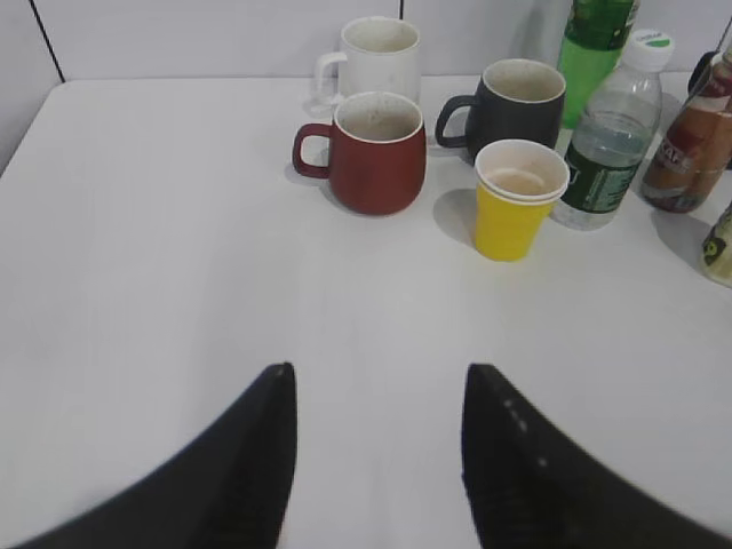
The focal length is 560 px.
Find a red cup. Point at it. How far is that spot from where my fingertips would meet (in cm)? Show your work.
Where the fingertips would meet: at (378, 421), depth ≈ 12.0 cm
Red cup: at (378, 159), depth ≈ 46.5 cm
Ahead = object depth - fingertip depth = 46.5 - 12.0 = 34.5 cm
Right of the fingertips ≈ 0.7 cm
Down from the fingertips ≈ -11.5 cm
Total distance = √(ahead² + right² + down²) = √(34.5² + 0.7² + (-11.5)²) = 36.4 cm
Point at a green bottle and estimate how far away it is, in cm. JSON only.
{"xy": [598, 25], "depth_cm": 53.8}
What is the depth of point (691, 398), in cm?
38.9
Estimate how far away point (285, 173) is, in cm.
54.9
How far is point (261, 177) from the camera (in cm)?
54.4
